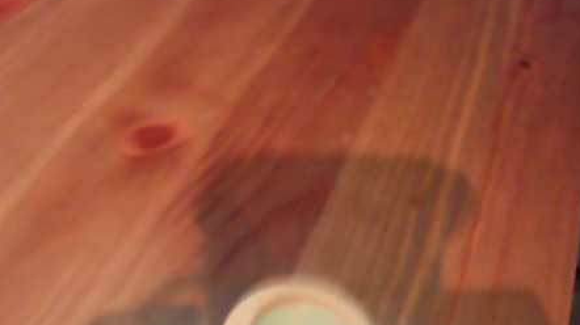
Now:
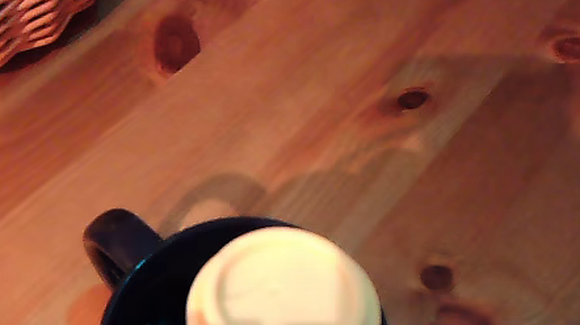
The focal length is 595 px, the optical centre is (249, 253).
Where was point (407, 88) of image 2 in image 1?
out of view
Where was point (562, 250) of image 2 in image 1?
out of view
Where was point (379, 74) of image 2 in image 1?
out of view
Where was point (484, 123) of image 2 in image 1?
out of view
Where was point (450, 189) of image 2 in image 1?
out of view
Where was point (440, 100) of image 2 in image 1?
out of view
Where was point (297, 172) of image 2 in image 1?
out of view
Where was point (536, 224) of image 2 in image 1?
out of view
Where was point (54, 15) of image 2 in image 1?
out of view
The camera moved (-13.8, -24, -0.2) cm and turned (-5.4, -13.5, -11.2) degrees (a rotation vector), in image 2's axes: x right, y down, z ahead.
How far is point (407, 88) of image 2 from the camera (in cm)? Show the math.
Same point in image 1: out of view, so can't triangulate
Depth ~ 33.0 cm
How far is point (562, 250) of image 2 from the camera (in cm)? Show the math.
Same point in image 1: out of view, so can't triangulate
Depth ~ 29.0 cm
